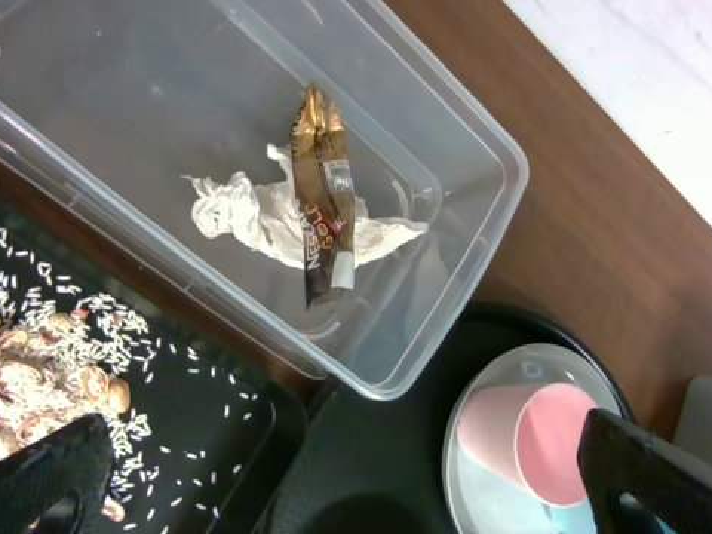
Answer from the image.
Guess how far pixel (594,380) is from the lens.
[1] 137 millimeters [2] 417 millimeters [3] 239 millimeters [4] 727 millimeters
2
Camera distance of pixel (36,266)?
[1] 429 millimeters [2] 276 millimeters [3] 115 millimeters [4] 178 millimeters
2
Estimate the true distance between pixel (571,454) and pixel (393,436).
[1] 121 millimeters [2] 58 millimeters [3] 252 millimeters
1
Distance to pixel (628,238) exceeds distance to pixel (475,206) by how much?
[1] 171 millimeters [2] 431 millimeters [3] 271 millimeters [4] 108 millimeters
1
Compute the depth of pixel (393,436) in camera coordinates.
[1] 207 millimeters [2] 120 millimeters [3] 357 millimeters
3
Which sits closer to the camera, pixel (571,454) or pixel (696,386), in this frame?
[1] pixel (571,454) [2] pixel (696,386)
1
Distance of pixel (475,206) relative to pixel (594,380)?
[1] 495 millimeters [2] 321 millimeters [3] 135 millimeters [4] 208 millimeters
4
